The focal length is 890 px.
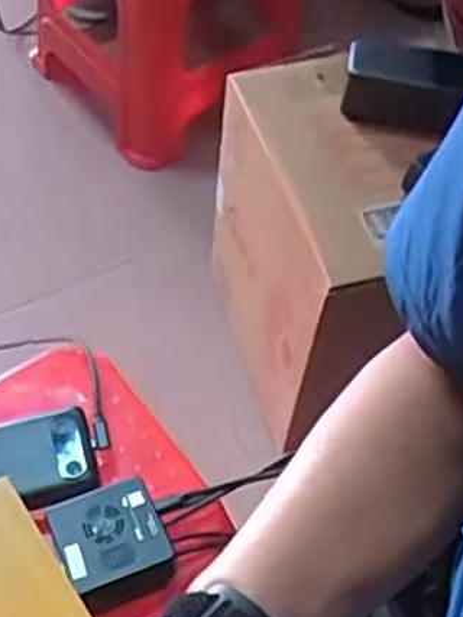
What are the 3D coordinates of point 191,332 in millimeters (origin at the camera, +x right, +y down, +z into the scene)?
(-46, 29, 1026)

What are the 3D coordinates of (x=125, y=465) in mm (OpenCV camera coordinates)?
(-85, 125, 696)

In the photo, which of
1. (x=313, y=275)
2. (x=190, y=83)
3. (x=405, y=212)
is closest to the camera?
(x=405, y=212)

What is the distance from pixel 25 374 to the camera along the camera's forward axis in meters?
0.743

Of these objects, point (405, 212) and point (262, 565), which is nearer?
point (262, 565)

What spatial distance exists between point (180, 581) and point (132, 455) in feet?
0.365

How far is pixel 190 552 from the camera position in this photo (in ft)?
2.157

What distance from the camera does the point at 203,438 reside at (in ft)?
3.451

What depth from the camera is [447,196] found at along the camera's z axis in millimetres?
369

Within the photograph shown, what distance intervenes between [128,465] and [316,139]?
13.59 inches

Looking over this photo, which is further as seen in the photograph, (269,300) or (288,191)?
(269,300)

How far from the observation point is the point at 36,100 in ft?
4.844

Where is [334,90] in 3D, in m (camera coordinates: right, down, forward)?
(0.096, -0.200, 0.892)

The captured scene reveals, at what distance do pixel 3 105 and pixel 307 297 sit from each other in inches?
31.76

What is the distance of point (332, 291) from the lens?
2.482 ft

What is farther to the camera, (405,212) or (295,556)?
(405,212)

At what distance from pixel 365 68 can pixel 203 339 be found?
13.65 inches

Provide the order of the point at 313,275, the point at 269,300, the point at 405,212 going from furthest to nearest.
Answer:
the point at 269,300, the point at 313,275, the point at 405,212

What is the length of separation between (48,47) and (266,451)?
1.968 ft

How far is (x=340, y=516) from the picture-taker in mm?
387

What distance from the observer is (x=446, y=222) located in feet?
1.212

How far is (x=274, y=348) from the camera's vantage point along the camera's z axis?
90.8 centimetres

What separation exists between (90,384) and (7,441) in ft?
0.352
